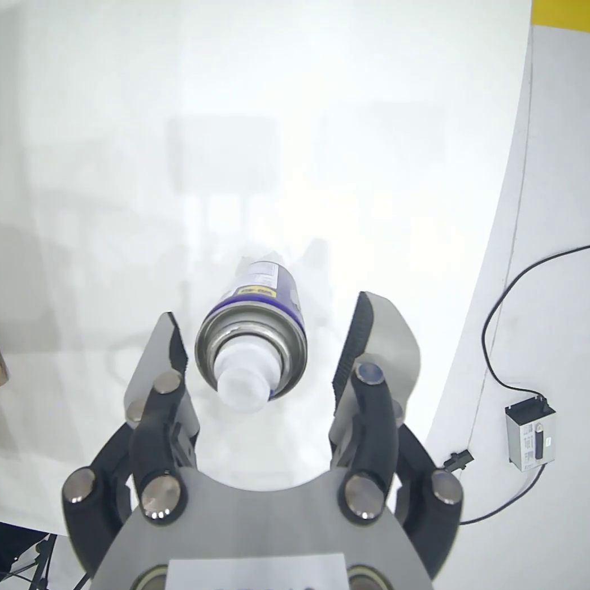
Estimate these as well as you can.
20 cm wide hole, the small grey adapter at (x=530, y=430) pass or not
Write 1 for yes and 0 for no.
1
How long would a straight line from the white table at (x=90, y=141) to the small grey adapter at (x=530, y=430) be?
about 120.9 cm
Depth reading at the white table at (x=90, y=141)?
about 16.2 cm
